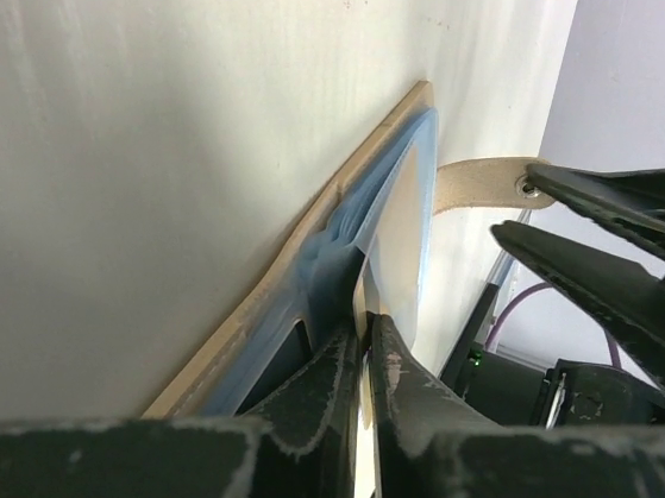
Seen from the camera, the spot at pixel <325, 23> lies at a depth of 9.8 centimeters.
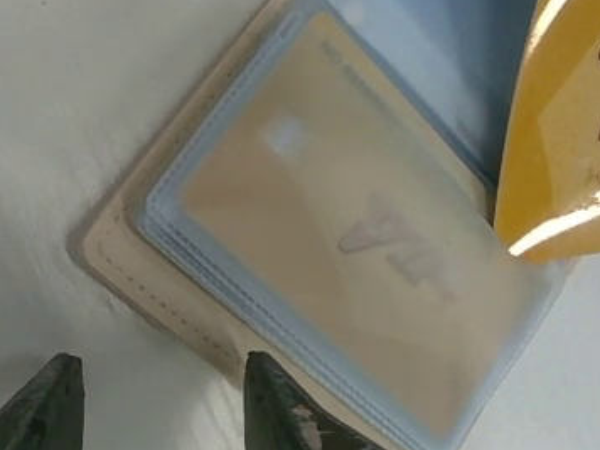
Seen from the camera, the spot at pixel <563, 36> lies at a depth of 16.4 centimeters.
